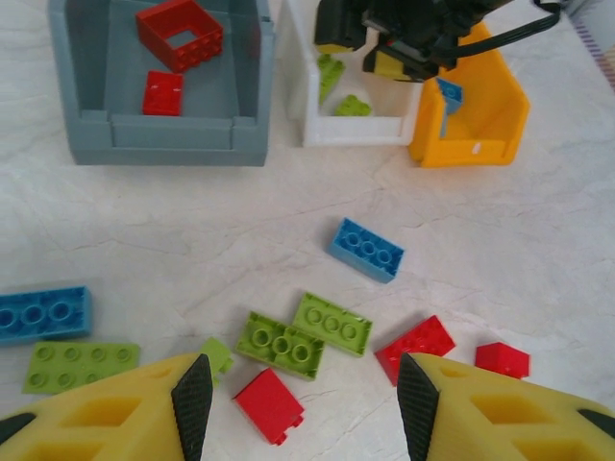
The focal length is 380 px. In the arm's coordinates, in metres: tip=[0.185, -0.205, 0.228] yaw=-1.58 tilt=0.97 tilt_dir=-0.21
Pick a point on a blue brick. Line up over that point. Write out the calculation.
Blue brick: pixel (54, 314)
Spot straight below the gripper: (219, 411)
Error right in the image ≈ -0.119 m
Error up in the image ≈ 0.057 m
Image right, in the arm's axes = (cos(yaw), sin(yaw)) = (cos(-1.58), sin(-1.58)) = (-0.009, -1.000)
Image up, in the arm's axes = (-sin(yaw), cos(yaw)) = (1.000, -0.009)
Move = error right × image right + error up × image up = -0.119 × (-0.009, -1.000) + 0.057 × (1.000, -0.009) = (0.058, 0.118) m
Goal = tip + move = (0.185, -0.205) + (0.058, 0.118) = (0.243, -0.087) m
Length of the move = √(0.058² + 0.118²) = 0.131 m
Lined up already (within 0.02 m)? 0.131 ≥ 0.02, so no
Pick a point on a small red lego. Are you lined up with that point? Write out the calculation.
Small red lego: pixel (498, 357)
Spot straight below the gripper: (219, 411)
Error right in the image ≈ 0.225 m
Error up in the image ≈ 0.041 m
Image right, in the arm's axes = (cos(yaw), sin(yaw)) = (cos(-1.58), sin(-1.58)) = (-0.009, -1.000)
Image up, in the arm's axes = (-sin(yaw), cos(yaw)) = (1.000, -0.009)
Move = error right × image right + error up × image up = 0.225 × (-0.009, -1.000) + 0.041 × (1.000, -0.009) = (0.039, -0.225) m
Goal = tip + move = (0.185, -0.205) + (0.039, -0.225) = (0.224, -0.430) m
Length of the move = √(0.039² + (-0.225)²) = 0.228 m
Lined up (within 0.02 m)? 0.228 ≥ 0.02, so no
